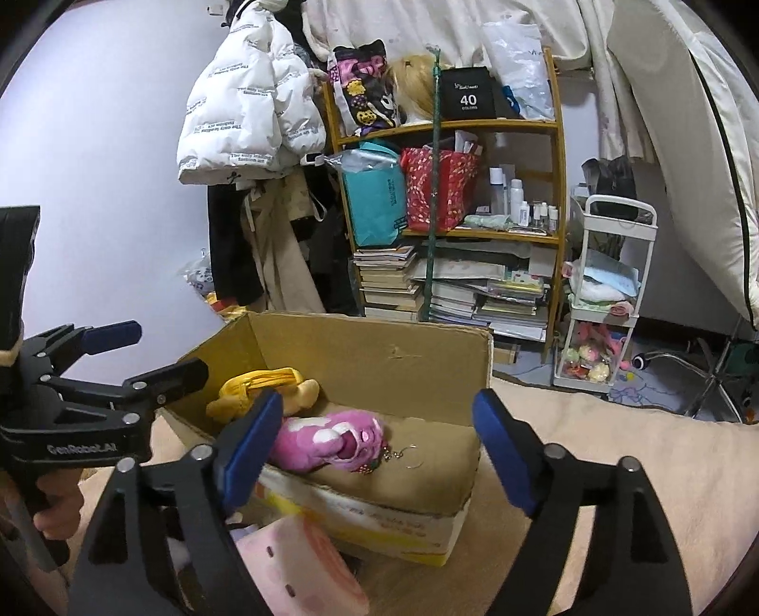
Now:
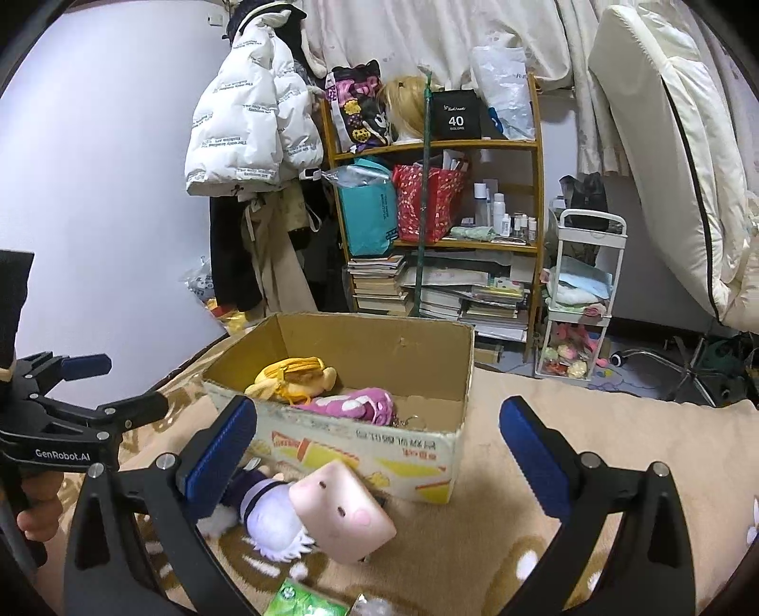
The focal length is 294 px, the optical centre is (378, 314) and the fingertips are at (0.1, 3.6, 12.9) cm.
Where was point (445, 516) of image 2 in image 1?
[435, 581]
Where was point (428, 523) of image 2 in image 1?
[413, 591]
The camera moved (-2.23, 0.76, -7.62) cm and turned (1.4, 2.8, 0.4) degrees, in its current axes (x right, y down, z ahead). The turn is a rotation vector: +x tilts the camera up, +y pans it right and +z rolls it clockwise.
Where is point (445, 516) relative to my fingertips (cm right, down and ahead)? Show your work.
Same point in image 1: (435, 581)
Lens distortion: too large to triangulate
Depth ≈ 21.2 cm
Right of the camera ≈ 6.1 cm
Down from the camera ≈ 18.1 cm
Offset = (right, down, depth) − fingertips = (6.1, 18.1, 21.2) − (0.1, 3.6, 12.9) = (6.0, 14.5, 8.3) cm
Between the fingers? no
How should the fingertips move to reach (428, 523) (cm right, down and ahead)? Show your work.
Same point in image 1: (413, 591)
Lens distortion: too large to triangulate
Depth ≈ 20.8 cm
Right of the camera ≈ 4.5 cm
Down from the camera ≈ 18.5 cm
Offset = (right, down, depth) − fingertips = (4.5, 18.5, 20.8) − (0.1, 3.6, 12.9) = (4.4, 14.9, 7.9) cm
Between the fingers? no
